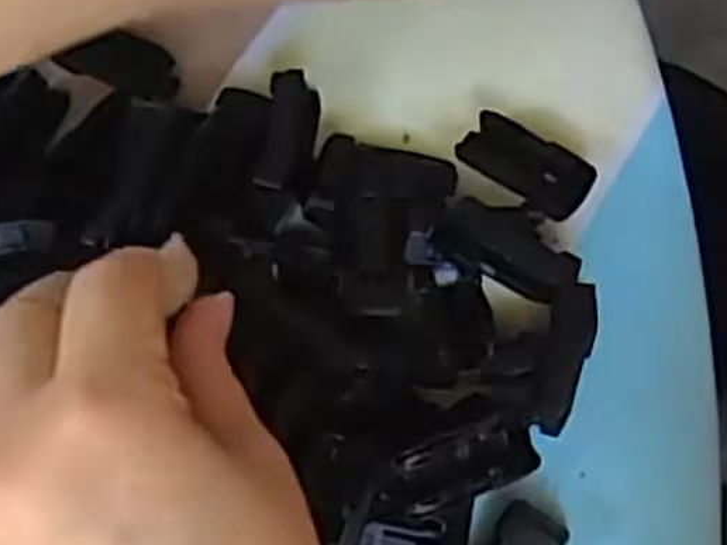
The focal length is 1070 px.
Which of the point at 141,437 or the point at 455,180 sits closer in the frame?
the point at 141,437

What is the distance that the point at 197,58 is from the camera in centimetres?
39.4

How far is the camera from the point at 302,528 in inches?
9.15

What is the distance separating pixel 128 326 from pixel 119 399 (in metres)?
0.019

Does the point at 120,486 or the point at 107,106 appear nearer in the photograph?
the point at 120,486

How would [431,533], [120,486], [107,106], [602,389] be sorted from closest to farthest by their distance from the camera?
[120,486], [431,533], [602,389], [107,106]

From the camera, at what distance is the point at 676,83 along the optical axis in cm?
65.3

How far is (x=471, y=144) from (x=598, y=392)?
93mm

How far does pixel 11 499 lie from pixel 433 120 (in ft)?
0.685

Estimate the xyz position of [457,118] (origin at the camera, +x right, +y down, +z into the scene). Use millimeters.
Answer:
(33, -54, 375)

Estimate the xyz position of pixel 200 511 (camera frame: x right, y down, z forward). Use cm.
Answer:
(-2.9, 4.4, 21.4)

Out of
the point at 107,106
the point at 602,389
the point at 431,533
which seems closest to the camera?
the point at 431,533

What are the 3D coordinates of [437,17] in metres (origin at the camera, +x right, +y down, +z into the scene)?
(0.027, -0.094, 0.388)

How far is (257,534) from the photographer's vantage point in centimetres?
22.0

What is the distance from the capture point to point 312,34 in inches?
15.18

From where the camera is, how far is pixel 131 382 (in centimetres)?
22.0

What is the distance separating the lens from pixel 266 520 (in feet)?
0.732

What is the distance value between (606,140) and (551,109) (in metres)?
0.024

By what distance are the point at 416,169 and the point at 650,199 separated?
0.264 ft

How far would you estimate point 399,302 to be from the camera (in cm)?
33.4

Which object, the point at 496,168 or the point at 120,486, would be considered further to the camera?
the point at 496,168

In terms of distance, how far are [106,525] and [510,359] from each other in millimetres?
150

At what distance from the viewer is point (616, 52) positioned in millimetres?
375
